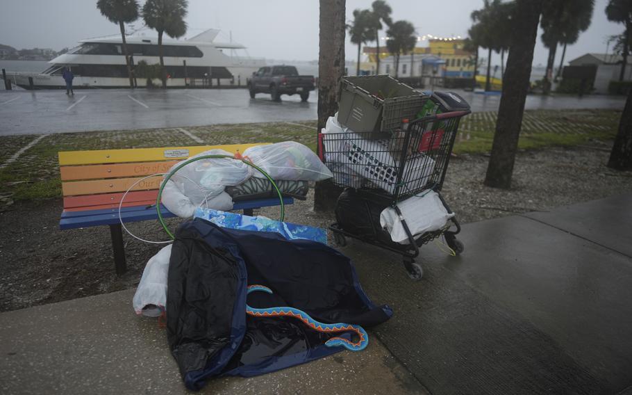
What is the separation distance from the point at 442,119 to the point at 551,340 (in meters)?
1.78

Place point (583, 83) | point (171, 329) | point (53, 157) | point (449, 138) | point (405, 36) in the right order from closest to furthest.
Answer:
point (171, 329)
point (449, 138)
point (53, 157)
point (583, 83)
point (405, 36)

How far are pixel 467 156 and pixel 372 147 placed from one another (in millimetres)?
5780

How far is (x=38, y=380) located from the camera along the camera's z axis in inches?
82.5

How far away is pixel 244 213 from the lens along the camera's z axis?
377 centimetres

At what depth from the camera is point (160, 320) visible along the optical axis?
2621 millimetres

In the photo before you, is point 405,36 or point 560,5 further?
point 405,36

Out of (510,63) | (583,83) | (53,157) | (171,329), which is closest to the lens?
(171,329)

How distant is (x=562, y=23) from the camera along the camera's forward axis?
39.0 meters

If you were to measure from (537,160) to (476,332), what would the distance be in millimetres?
6894

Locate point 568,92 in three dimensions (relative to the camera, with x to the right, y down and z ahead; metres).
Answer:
(24.73, -10.24, 38.44)

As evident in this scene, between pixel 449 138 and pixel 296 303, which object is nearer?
pixel 296 303

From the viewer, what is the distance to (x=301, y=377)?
7.30 feet

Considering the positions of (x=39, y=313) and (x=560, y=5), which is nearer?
(x=39, y=313)

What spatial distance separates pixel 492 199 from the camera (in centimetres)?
566

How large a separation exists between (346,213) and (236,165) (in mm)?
1127

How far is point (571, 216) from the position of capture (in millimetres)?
5059

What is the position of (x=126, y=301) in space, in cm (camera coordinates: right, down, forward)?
(-137, 75, 283)

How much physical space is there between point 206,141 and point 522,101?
6.25 metres

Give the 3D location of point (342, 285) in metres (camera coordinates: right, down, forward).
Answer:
(0.19, 0.62, 2.79)

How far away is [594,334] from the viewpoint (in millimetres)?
2705

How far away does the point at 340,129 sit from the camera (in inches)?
136

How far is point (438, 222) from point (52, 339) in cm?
291
